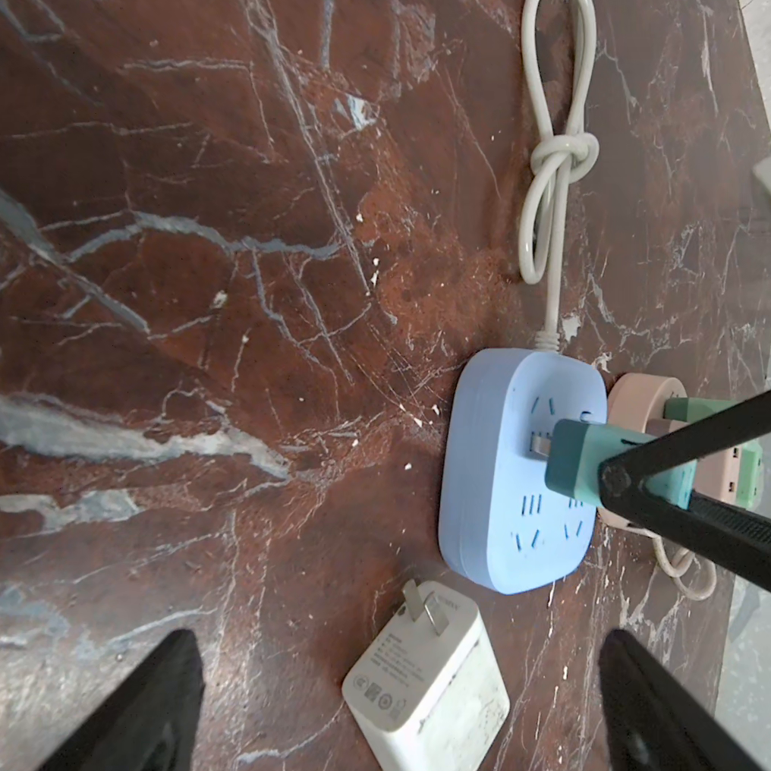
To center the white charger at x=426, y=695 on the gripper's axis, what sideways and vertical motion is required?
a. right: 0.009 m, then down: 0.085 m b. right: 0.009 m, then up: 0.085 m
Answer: a
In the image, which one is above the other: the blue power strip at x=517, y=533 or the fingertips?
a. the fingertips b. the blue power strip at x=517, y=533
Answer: b
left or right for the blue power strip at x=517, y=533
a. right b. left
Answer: a
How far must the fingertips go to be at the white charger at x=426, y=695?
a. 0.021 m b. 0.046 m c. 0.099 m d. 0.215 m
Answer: c
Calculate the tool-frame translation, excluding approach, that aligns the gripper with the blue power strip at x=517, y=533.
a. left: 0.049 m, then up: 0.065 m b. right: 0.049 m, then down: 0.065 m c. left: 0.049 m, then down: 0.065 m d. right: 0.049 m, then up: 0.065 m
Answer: b
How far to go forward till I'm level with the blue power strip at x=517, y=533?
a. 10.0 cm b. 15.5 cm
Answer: a
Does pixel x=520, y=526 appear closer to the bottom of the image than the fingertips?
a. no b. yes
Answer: a
